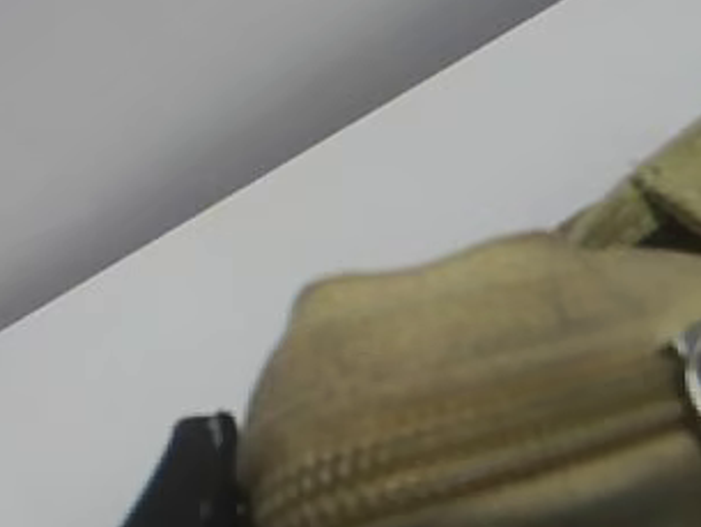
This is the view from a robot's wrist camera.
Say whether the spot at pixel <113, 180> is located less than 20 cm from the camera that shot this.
No

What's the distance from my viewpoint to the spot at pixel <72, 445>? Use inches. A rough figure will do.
16 in

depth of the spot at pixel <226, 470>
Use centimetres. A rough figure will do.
10 cm

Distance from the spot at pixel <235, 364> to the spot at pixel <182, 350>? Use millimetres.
25 mm

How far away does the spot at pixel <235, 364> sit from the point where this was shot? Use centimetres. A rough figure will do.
43 cm

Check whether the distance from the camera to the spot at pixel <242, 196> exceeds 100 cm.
No

